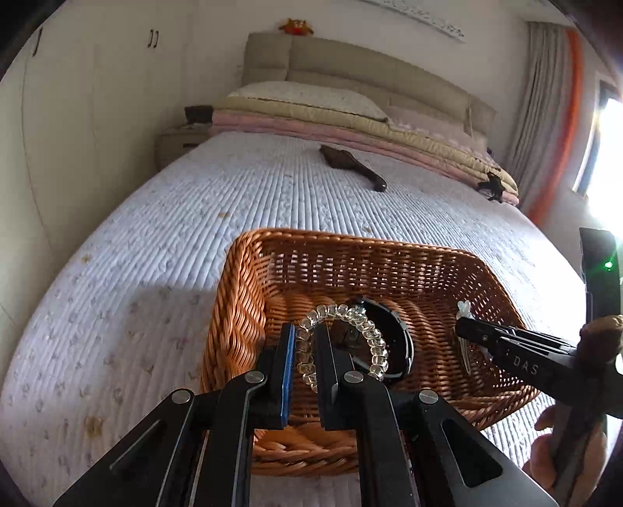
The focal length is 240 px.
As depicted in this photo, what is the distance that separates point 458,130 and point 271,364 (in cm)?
154.8

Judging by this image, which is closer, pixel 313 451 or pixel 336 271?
pixel 313 451

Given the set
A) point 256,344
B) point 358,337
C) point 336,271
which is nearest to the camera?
point 358,337

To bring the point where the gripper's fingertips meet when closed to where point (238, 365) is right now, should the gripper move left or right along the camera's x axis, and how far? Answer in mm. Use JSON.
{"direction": "left", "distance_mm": 42}

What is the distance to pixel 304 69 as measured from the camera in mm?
1105

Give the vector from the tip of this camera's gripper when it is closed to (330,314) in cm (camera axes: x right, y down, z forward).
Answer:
(1.4, -0.7, 0.8)

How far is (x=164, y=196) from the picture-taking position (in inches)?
14.11

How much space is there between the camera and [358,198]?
47.0cm

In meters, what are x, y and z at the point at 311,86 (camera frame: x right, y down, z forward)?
(0.022, -0.864, 0.916)

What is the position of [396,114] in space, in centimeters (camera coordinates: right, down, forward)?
(43.3, -73.6, 93.1)

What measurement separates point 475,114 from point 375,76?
84.6 cm

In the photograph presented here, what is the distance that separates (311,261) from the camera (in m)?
0.226

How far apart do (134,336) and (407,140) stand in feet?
3.739

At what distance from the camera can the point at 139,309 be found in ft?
0.629

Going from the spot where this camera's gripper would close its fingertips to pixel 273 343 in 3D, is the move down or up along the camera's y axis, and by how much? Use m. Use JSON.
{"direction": "down", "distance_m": 0.027}

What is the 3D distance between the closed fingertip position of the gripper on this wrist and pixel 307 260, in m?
0.103

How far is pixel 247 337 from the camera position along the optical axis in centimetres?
15.8

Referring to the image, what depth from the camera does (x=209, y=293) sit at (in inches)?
8.90

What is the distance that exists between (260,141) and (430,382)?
2.693 feet

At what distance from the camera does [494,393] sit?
15.7cm

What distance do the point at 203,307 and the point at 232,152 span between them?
539 mm

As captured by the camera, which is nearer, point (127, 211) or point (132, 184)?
point (127, 211)

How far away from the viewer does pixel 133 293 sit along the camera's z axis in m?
0.203

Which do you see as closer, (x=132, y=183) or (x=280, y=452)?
(x=280, y=452)

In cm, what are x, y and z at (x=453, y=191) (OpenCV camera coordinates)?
(56.4, -29.2, 76.9)

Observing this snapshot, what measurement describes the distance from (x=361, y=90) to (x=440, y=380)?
5.202ft

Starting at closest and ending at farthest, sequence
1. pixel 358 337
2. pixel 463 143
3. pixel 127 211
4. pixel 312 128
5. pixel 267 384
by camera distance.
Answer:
pixel 267 384 → pixel 358 337 → pixel 127 211 → pixel 312 128 → pixel 463 143
